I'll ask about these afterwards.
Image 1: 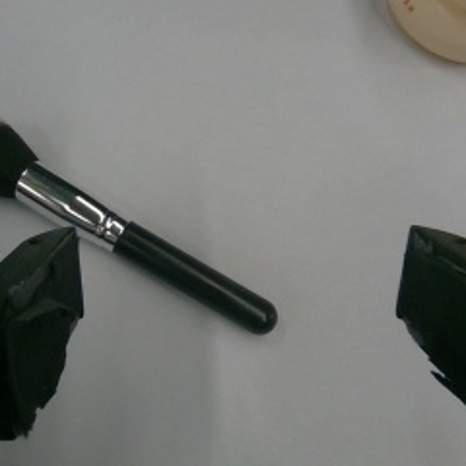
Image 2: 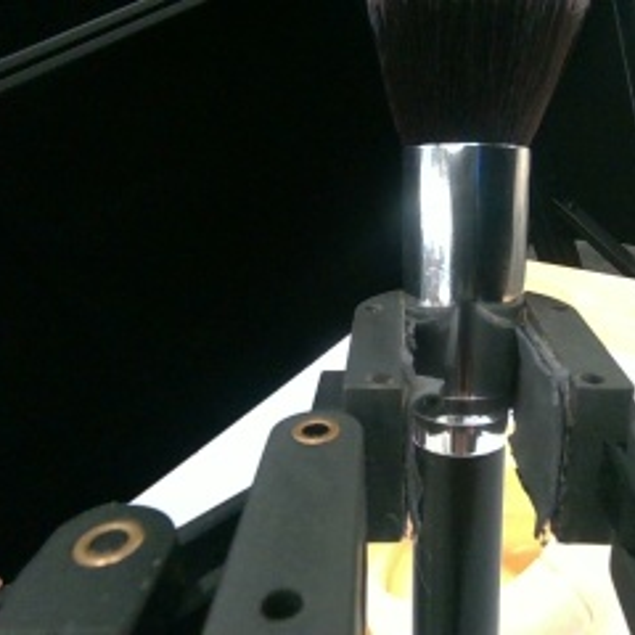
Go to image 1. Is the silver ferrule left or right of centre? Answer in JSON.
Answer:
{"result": "left"}
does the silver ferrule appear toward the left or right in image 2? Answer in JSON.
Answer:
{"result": "right"}
